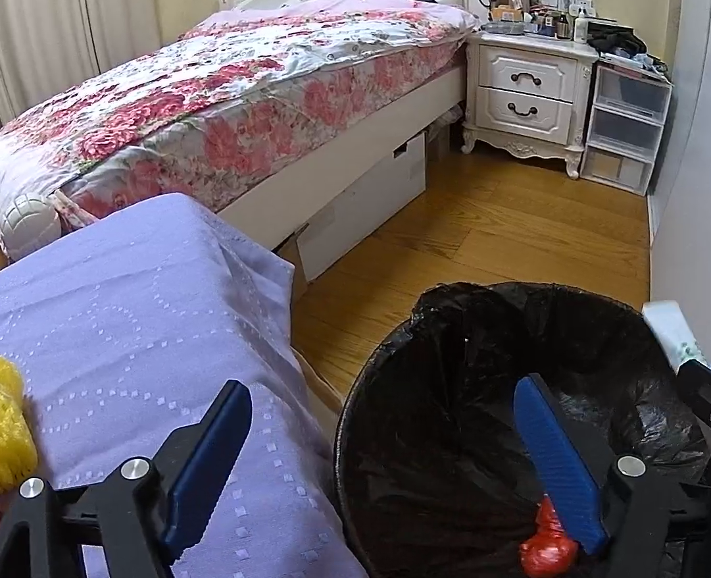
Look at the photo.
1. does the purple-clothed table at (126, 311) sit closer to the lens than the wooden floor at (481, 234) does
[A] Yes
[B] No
A
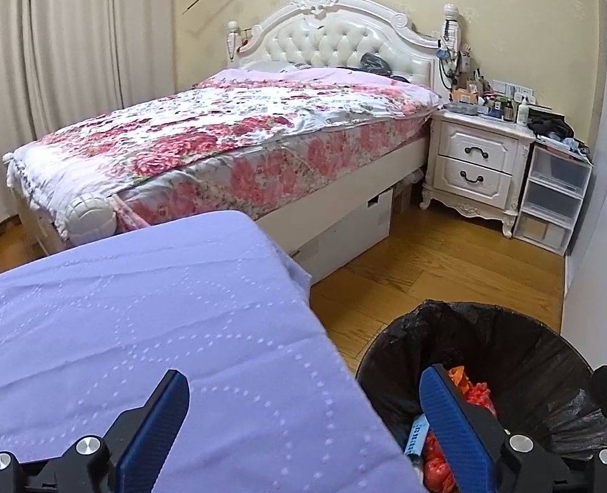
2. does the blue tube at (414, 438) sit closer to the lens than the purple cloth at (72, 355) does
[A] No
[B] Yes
A
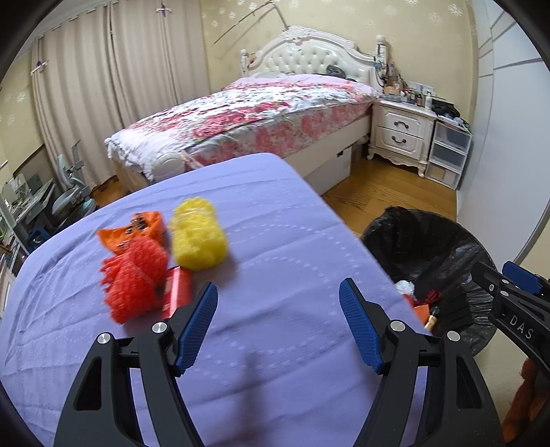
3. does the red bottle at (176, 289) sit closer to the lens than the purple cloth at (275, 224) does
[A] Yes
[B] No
A
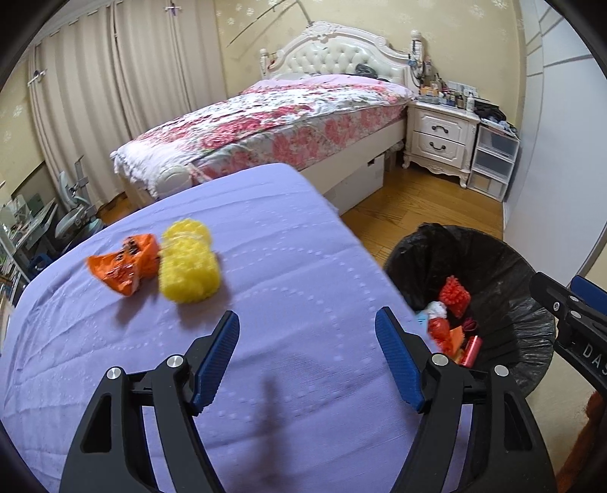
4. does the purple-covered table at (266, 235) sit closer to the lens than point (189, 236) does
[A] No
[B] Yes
A
